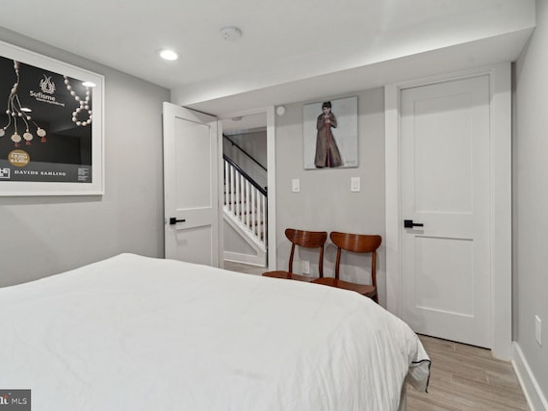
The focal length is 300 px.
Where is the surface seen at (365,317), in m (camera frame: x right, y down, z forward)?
(0.34, 0.42, 1.14)

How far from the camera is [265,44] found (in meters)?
2.25

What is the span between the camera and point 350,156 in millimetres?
2720

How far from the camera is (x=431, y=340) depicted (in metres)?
2.46

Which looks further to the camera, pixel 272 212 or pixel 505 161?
pixel 272 212

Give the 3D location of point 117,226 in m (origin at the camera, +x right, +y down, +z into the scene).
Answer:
(-1.37, 0.19, 2.64)

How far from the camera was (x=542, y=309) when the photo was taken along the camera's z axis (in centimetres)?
159

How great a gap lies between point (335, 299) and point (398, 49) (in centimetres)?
173

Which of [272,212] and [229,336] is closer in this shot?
[229,336]

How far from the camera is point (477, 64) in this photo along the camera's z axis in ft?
7.10

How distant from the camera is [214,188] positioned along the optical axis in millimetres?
3452

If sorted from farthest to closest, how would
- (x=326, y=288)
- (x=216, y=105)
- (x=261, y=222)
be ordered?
1. (x=261, y=222)
2. (x=216, y=105)
3. (x=326, y=288)

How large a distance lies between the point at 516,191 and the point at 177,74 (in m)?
2.86

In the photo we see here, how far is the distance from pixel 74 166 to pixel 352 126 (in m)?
2.31

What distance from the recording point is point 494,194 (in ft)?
7.16

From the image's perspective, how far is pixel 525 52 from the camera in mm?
1872

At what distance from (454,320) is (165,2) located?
3006mm

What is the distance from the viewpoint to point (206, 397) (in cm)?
68

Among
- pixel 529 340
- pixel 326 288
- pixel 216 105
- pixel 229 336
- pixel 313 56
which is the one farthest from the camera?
pixel 216 105

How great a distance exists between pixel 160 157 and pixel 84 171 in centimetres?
77

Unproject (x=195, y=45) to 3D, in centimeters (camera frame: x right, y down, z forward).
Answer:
(-59, -119, 226)

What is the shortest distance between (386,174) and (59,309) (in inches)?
92.3
